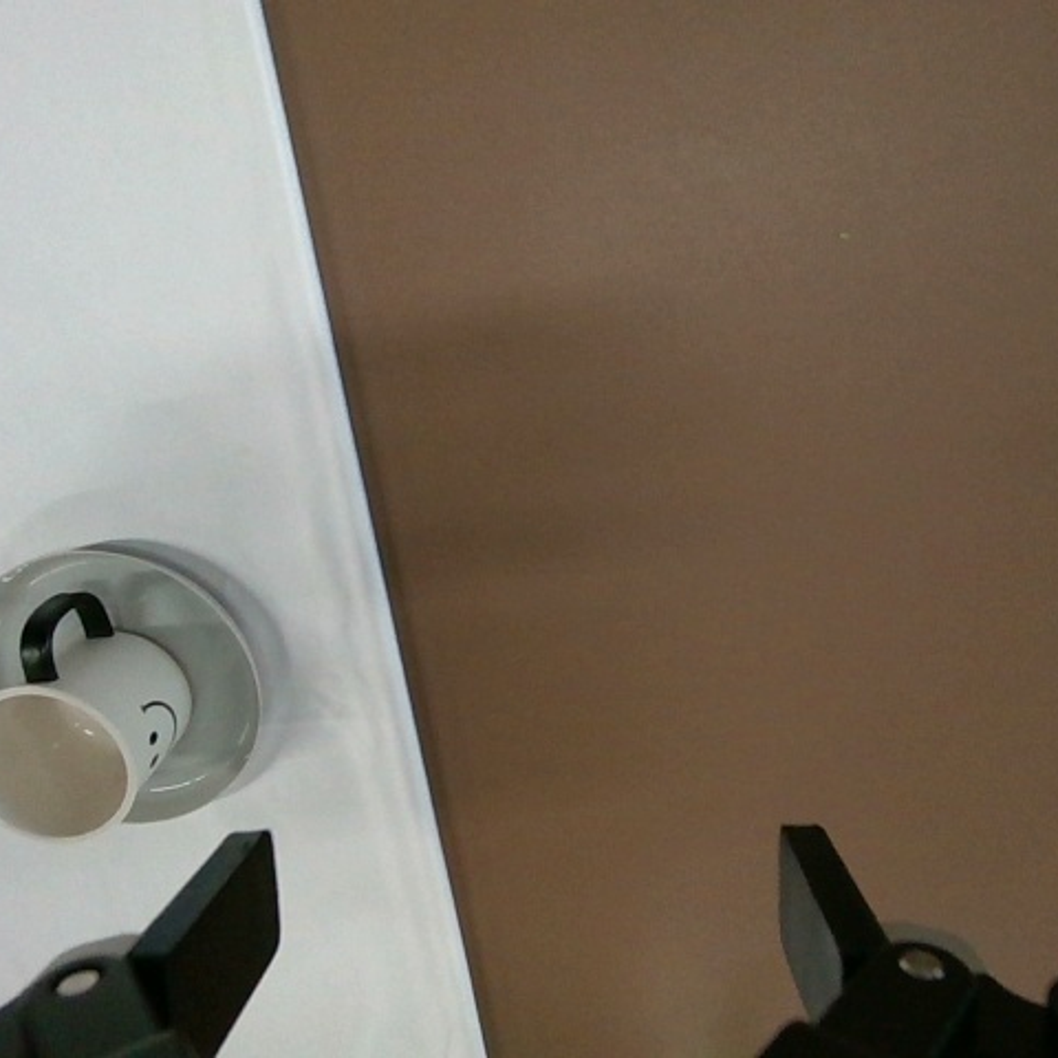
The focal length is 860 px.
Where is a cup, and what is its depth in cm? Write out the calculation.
Position in the image: (58, 750)
Edge pixels: (16, 685), (149, 777)
Apparent size = √((149 - 16)² + (777 - 685)²) = 162 px
True size ≈ 8.2 cm
Depth = focal length × true size / apparent size = 860 × 8.2 / 162 = 43.5 cm
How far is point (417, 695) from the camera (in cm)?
53.2
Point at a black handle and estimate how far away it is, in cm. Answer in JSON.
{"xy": [38, 666], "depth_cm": 44.5}
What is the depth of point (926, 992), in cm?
9.8
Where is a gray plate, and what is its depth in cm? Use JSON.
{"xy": [150, 600], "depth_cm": 51.1}
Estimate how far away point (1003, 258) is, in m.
0.455
